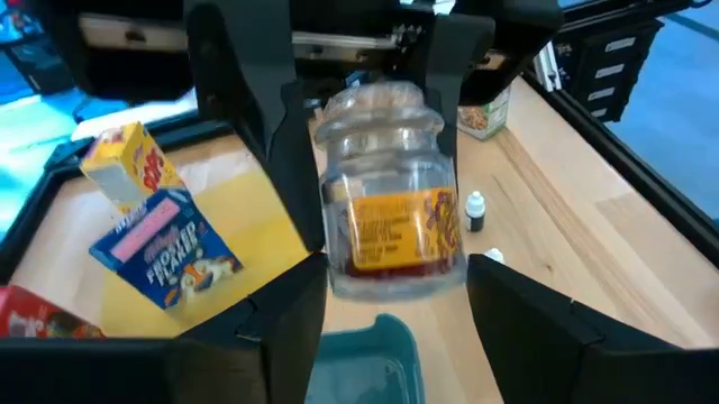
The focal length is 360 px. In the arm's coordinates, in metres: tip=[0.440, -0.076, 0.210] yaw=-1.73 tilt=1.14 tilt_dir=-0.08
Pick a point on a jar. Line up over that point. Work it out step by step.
Jar: at (388, 185)
Spot straight below the gripper: (396, 268)
Error right in the picture ≈ 0.001 m
Error up in the picture ≈ 0.010 m
Picture right, in the arm's axes = (cos(yaw), sin(yaw)) = (cos(-1.73), sin(-1.73)) = (-0.159, -0.987)
Picture up, in the arm's axes = (-sin(yaw), cos(yaw)) = (0.987, -0.159)
Move = error right × picture right + error up × picture up = 0.001 × (-0.159, -0.987) + 0.010 × (0.987, -0.159) = (0.010, -0.003) m
Goal = tip + move = (0.440, -0.076) + (0.010, -0.003) = (0.450, -0.079) m
Distance to move = √(0.010² + (-0.003)²) = 0.010 m
Lined up before the move (within 0.02 m)? 0.010 < 0.02, so yes
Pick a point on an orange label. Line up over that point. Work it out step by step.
Orange label: at (402, 223)
Spot straight below the gripper: (396, 268)
Error right in the picture ≈ 0.005 m
Error up in the picture ≈ 0.002 m
Picture right, in the arm's axes = (cos(yaw), sin(yaw)) = (cos(-1.73), sin(-1.73)) = (-0.159, -0.987)
Picture up, in the arm's axes = (-sin(yaw), cos(yaw)) = (0.987, -0.159)
Move = error right × picture right + error up × picture up = 0.005 × (-0.159, -0.987) + 0.002 × (0.987, -0.159) = (0.001, -0.005) m
Goal = tip + move = (0.440, -0.076) + (0.001, -0.005) = (0.441, -0.081) m
Distance to move = √(0.001² + (-0.005)²) = 0.005 m
Lined up before the move (within 0.02 m)? 0.005 < 0.02, so yes
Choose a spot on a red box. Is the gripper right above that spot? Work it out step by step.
Red box: at (30, 318)
Spot straight below the gripper: (396, 268)
Error right in the picture ≈ -0.281 m
Error up in the picture ≈ 0.066 m (measured parallel to the ground, though from here the point appears below the landing spot)
Picture right, in the arm's axes = (cos(yaw), sin(yaw)) = (cos(-1.73), sin(-1.73)) = (-0.159, -0.987)
Picture up, in the arm's axes = (-sin(yaw), cos(yaw)) = (0.987, -0.159)
Move = error right × picture right + error up × picture up = -0.281 × (-0.159, -0.987) + 0.066 × (0.987, -0.159) = (0.110, 0.267) m
Goal = tip + move = (0.440, -0.076) + (0.110, 0.267) = (0.550, 0.191) m
Distance to move = √(0.110² + 0.267²) = 0.289 m
Lined up (within 0.02 m)? 0.289 ≥ 0.02, so no
